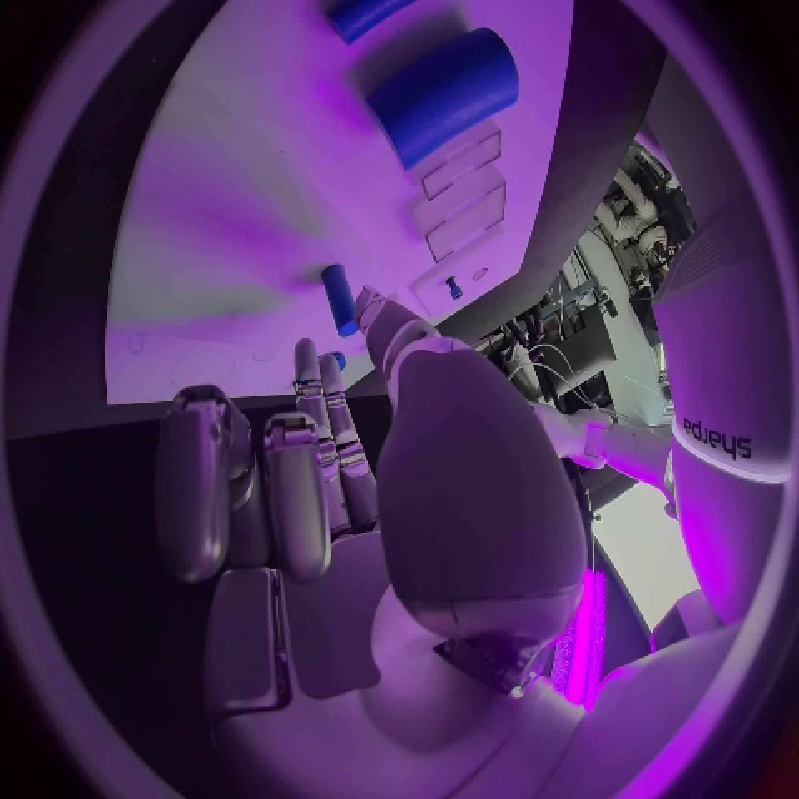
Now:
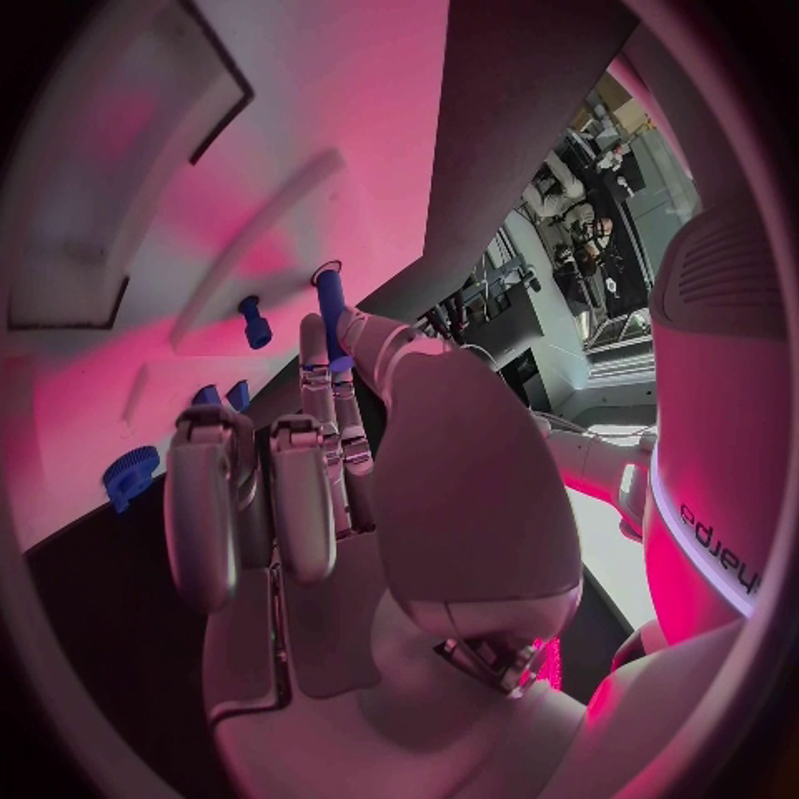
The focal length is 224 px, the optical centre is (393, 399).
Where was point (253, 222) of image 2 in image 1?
[469, 245]
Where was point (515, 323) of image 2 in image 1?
[588, 344]
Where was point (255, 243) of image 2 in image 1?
[467, 254]
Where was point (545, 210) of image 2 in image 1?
[620, 232]
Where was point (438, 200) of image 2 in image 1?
[531, 241]
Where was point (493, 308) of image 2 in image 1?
[568, 328]
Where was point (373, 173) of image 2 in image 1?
[508, 232]
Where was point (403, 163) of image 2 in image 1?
[519, 227]
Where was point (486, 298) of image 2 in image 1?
[561, 318]
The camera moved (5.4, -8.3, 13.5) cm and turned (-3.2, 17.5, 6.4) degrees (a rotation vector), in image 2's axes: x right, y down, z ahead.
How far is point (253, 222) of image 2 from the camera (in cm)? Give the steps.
Same point in image 1: (469, 245)
Lens distortion: too large to triangulate
Estimated depth ≈ 6.7 cm
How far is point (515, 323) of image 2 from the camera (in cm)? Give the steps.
Same point in image 1: (588, 344)
Lens distortion: too large to triangulate
Estimated depth ≈ 134.7 cm
